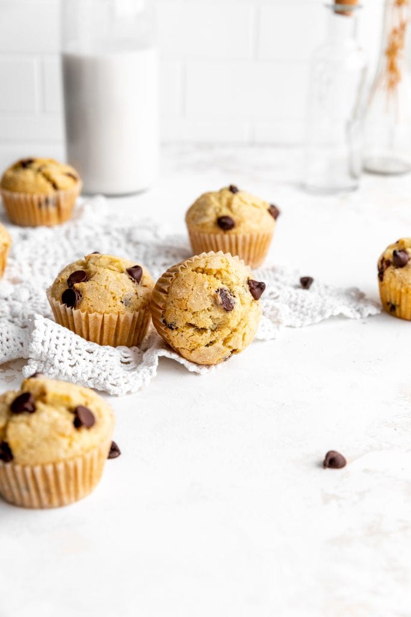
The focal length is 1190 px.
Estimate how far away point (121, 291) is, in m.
0.753
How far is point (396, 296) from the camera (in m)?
0.807
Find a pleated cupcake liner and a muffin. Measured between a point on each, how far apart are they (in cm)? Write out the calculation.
Pleated cupcake liner: at (163, 293), depth: about 73.8 cm
Muffin: at (207, 307), depth: about 72.5 cm
Offset in the image plane: about 2.8 cm
Depth offset = 73.8 - 72.5 = 1.3 cm
Total distance = sqrt(offset in the image plane^2 + depth offset^2) = sqrt(2.8^2 + 1.3^2) = 3.1 cm
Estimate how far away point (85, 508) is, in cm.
63.3
